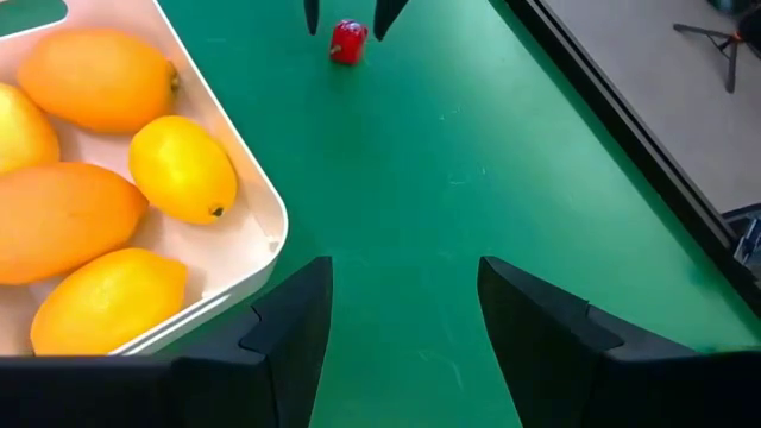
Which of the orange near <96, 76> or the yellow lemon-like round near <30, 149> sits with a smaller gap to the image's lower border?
the yellow lemon-like round

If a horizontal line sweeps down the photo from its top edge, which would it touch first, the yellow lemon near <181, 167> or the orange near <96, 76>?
the orange

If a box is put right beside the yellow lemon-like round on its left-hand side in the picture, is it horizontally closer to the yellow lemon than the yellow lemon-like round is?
no

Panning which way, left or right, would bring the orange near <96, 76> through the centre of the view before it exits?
left

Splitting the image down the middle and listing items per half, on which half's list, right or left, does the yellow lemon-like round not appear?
right

